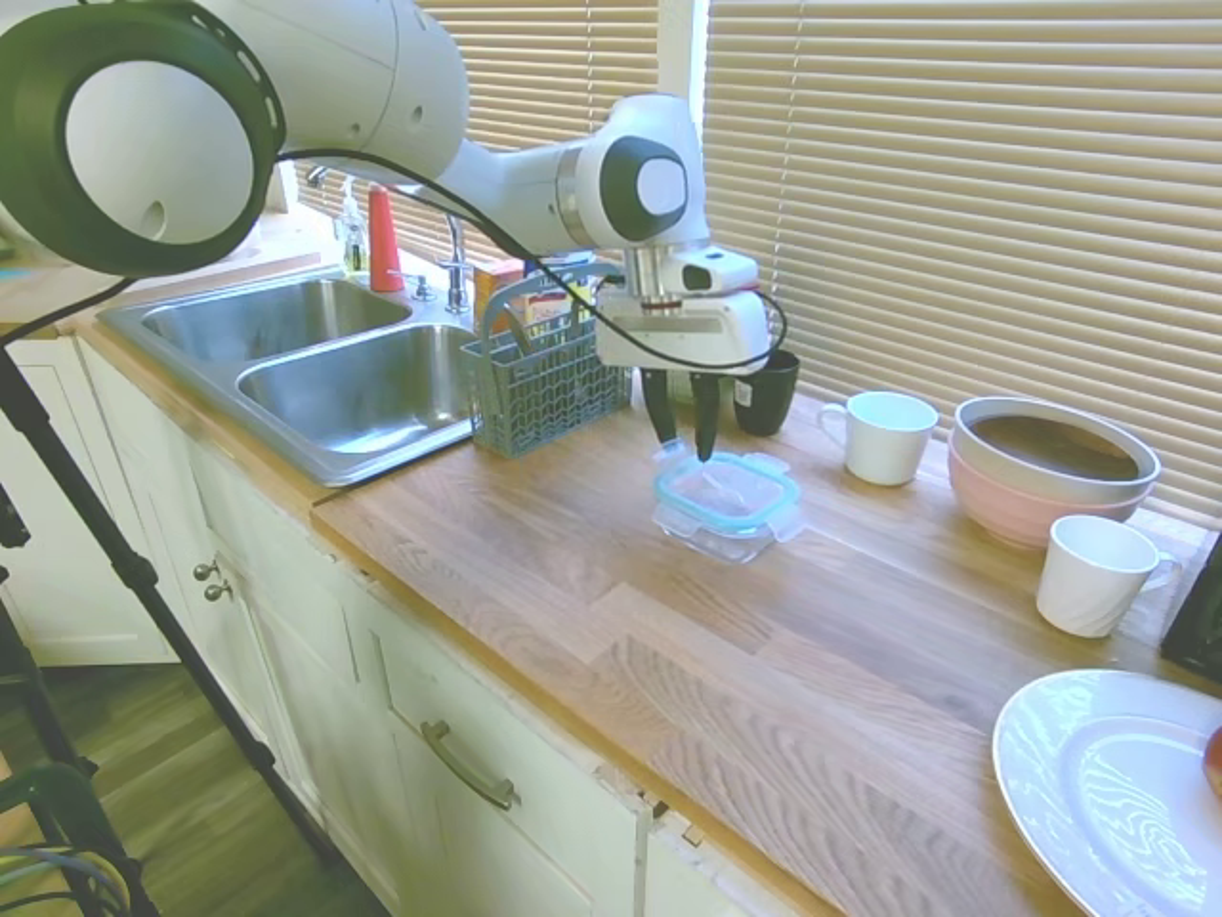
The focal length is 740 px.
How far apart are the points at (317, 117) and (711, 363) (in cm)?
41.8
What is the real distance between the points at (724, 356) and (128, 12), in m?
0.51
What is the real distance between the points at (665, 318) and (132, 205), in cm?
51.4
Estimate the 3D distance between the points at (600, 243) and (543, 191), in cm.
6.4
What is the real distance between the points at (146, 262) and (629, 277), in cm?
47.7
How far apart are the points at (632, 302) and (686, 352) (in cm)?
8.0
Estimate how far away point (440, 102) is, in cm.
43.4
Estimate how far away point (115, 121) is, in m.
0.28
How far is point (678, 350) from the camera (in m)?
0.74
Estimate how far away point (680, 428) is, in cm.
80.5
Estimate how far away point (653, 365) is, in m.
0.78
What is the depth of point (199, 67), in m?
0.30
